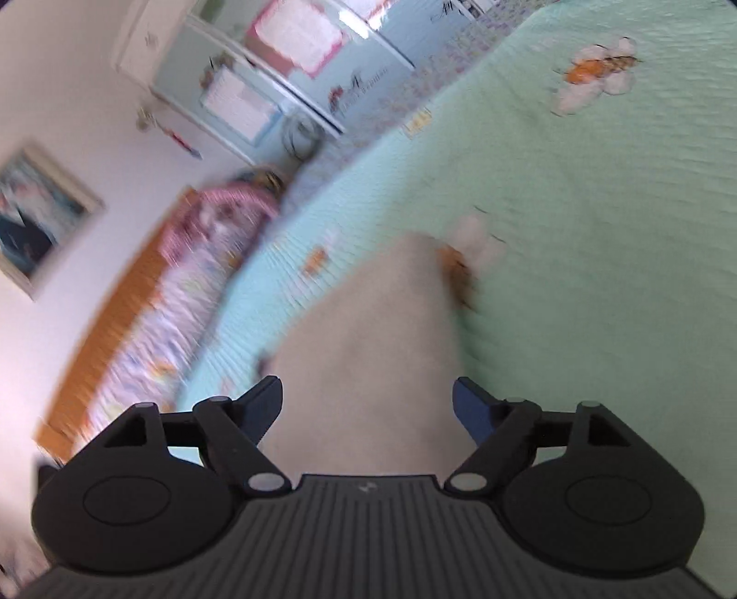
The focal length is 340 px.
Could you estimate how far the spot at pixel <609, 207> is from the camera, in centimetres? I'd say 19.7 centimetres.
